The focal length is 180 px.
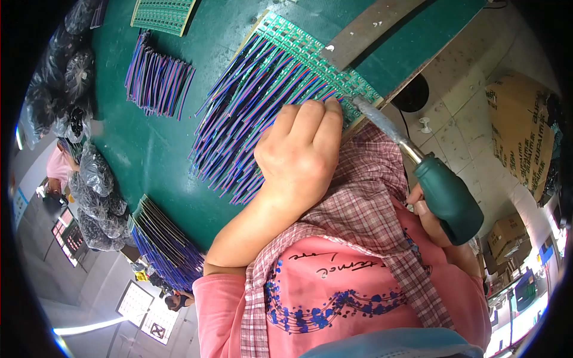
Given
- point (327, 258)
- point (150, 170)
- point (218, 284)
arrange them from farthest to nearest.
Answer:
point (150, 170) → point (218, 284) → point (327, 258)

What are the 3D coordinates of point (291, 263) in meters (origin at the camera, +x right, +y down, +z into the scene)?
(-0.001, 0.097, 0.203)

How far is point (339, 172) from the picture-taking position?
0.303m

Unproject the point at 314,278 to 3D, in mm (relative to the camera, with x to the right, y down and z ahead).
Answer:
(25, 108, 184)

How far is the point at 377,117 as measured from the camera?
0.144 meters

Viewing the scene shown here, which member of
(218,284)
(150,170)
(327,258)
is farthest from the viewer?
(150,170)

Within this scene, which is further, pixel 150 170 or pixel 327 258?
pixel 150 170

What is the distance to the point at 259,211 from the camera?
21.7 cm

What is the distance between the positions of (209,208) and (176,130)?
0.183 metres

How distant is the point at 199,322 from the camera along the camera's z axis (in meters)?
0.180

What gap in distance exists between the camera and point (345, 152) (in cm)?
32.0

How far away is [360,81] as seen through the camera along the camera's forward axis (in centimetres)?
16.6

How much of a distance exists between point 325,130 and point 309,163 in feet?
0.102

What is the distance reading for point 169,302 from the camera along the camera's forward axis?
158.2 cm

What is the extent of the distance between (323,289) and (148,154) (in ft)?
1.416

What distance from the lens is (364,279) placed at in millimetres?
159

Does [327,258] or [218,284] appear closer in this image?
[327,258]

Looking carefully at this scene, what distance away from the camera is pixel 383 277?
5.99 inches

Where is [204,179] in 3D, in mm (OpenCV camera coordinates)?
(-158, -4, 304)

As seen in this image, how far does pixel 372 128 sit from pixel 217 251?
364 mm

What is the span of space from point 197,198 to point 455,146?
4.438 feet

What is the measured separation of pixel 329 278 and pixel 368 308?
0.185 feet
